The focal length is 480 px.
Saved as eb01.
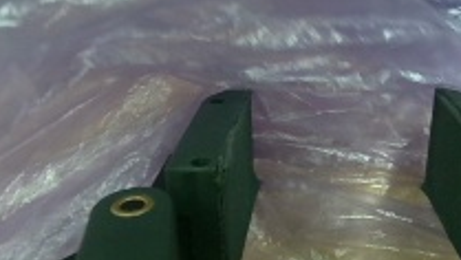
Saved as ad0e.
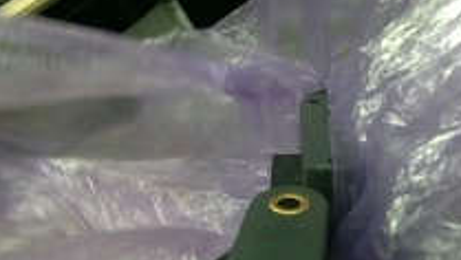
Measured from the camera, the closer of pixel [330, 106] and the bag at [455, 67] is the bag at [455, 67].
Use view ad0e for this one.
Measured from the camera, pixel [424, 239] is 6.7 centimeters away.
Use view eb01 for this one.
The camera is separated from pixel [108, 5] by 12.7 centimeters.
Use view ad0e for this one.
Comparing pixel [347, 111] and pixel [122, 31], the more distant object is pixel [122, 31].
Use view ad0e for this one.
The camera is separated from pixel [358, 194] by 8.5 centimeters.
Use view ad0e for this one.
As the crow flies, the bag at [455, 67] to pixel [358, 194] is 2.8 centimeters.
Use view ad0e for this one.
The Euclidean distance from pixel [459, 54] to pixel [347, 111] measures 2.5 centimeters.
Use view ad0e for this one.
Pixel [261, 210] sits 7.4 centimeters from the camera.
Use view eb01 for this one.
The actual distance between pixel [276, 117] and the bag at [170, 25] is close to 3.8 centimeters.
